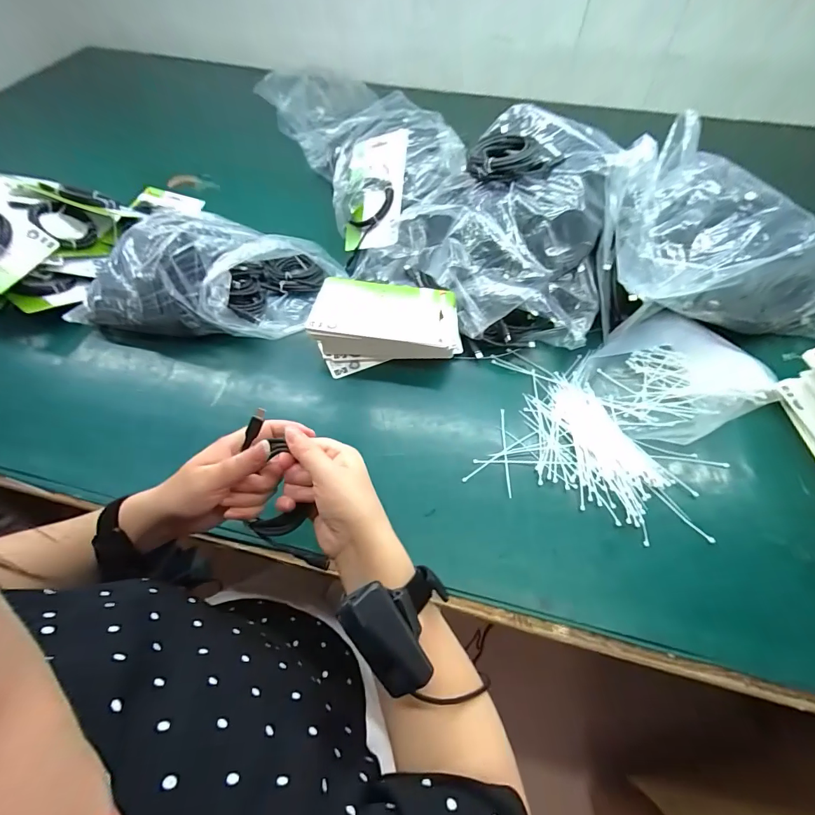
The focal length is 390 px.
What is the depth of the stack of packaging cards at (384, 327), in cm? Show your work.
Opposite edges: (306, 332), (456, 305)
Actual span ~ 20.9 cm
Span in pixels = sqrt((456 - 306)**2 + (332 - 305)**2) = 152 px
Depth = focal length * actual span / span in pixels = 390 * 20.9 / 152 = 53.6 cm
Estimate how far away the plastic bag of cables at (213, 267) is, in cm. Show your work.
Opposite edges: (100, 267), (342, 275)
Actual span ~ 33.4 cm
Span in pixels = sqrt((342 - 100)**2 + (275 - 267)**2) = 242 px
Depth = focal length * actual span / span in pixels = 390 * 33.4 / 242 = 53.8 cm
